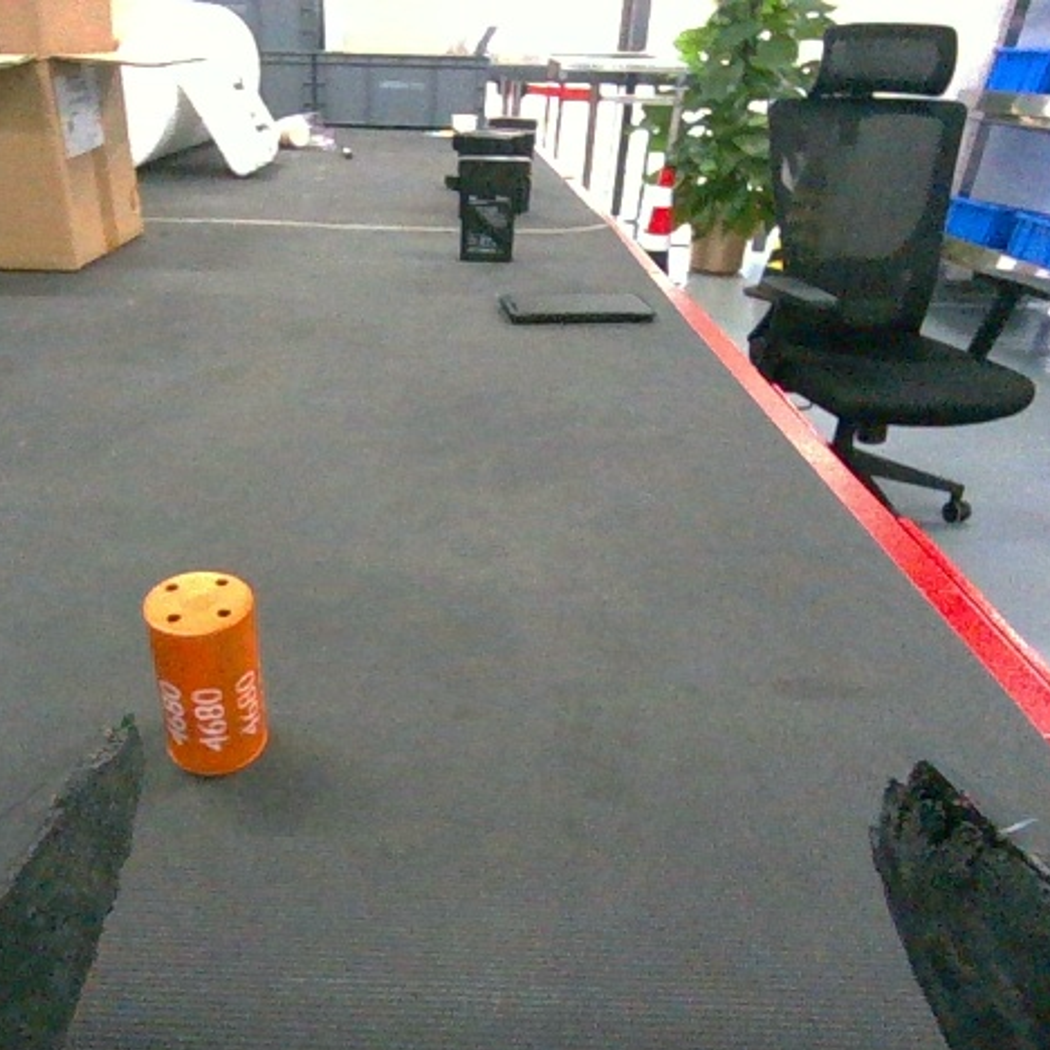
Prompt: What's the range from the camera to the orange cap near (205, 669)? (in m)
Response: 0.363 m

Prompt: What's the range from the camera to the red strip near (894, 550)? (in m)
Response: 0.587 m

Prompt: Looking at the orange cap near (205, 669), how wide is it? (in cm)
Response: 4.3 cm

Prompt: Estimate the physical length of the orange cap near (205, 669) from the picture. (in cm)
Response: 9.0 cm

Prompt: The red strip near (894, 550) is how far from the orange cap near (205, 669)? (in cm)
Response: 46.2 cm

